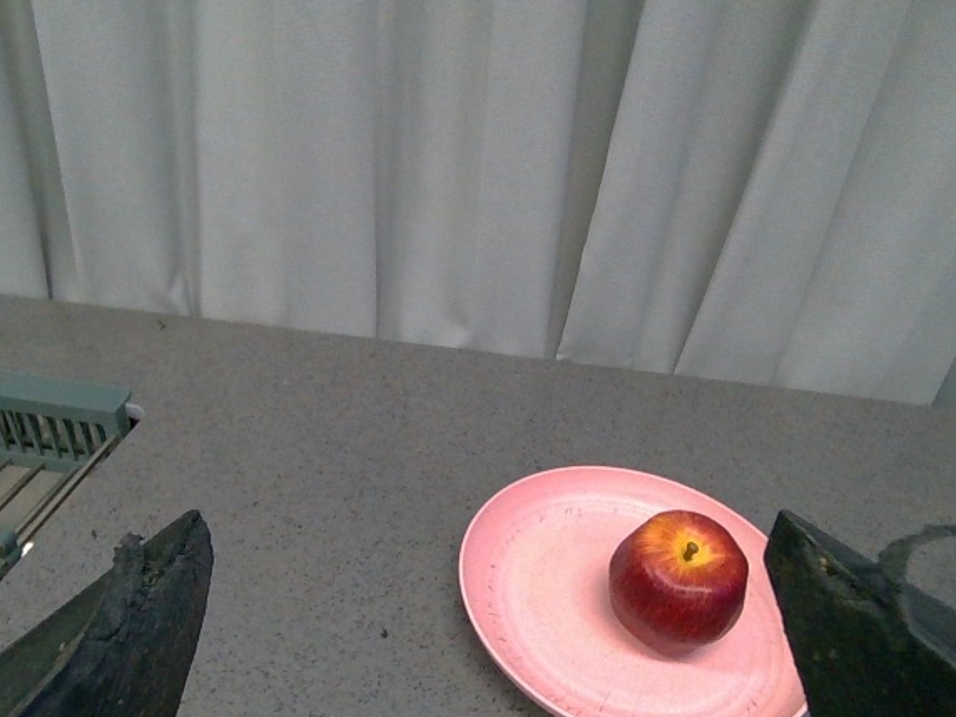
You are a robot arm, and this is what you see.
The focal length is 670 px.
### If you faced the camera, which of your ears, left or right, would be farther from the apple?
Right

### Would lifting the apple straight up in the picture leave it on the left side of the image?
No

